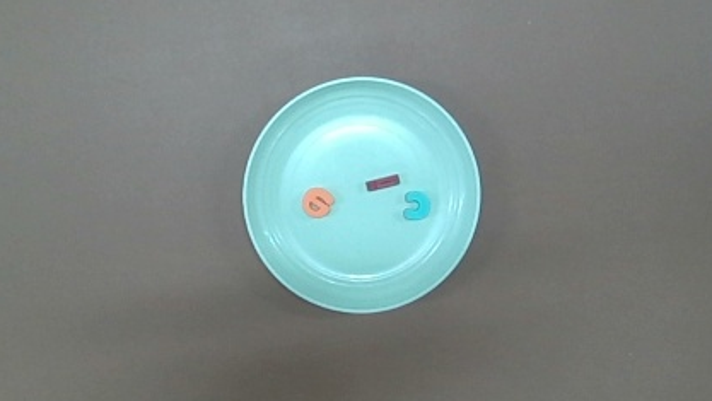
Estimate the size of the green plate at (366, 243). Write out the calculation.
True span ≈ 19.6 cm
Edge pixels: (243, 194), (478, 194)
Span in the image = 478 − 243 = 235 px
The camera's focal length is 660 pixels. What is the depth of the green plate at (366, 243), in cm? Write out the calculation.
Depth = focal length × true span ÷ span in the image = 660 × 19.6 ÷ 235 = 55.0 cm
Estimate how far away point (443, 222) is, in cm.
56.8
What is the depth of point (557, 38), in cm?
56.9
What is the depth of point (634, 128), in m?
0.578
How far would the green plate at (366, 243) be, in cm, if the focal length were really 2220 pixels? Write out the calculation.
Depth = focal length × true span ÷ span in the image = 2220 × 19.6 ÷ 235 = 185.2 cm
